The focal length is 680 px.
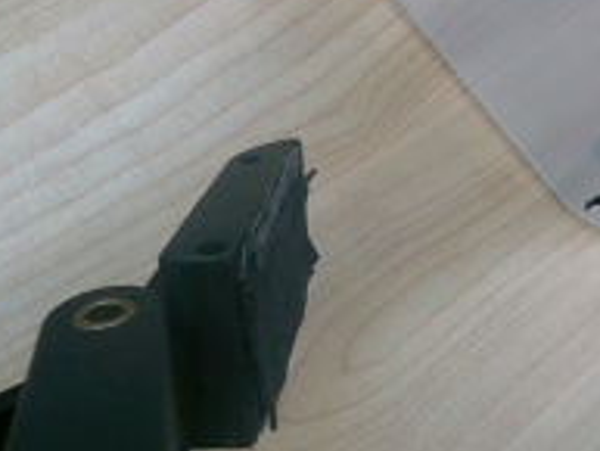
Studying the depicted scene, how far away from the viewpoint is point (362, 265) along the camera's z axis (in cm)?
19.8

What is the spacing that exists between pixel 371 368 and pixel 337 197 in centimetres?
5.1

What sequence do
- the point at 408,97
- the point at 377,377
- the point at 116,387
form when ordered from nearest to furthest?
the point at 116,387
the point at 377,377
the point at 408,97

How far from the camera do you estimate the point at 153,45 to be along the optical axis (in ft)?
0.693

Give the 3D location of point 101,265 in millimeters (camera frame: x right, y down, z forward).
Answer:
(-52, 11, 195)

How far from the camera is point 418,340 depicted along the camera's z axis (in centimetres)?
19.4

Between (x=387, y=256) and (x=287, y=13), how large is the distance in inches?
3.30

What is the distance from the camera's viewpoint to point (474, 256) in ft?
0.657

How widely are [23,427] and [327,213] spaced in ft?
0.468

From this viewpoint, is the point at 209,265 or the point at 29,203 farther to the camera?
the point at 29,203

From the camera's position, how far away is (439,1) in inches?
8.61

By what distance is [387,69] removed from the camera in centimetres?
21.3

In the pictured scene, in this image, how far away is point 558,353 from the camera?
19.5 centimetres

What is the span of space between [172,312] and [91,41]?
0.150 metres

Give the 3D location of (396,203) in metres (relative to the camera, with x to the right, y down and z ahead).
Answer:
(0.030, -0.007, 0.203)

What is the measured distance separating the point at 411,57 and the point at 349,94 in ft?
0.082

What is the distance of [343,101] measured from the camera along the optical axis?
210 mm

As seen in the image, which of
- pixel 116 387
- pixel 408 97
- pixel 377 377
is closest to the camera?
pixel 116 387

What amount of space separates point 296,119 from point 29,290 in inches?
3.41

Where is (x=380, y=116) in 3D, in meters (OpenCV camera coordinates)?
(0.026, -0.034, 0.209)

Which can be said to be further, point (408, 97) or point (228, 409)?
point (408, 97)

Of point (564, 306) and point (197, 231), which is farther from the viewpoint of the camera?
point (564, 306)

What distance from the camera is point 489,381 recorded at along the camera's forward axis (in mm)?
192
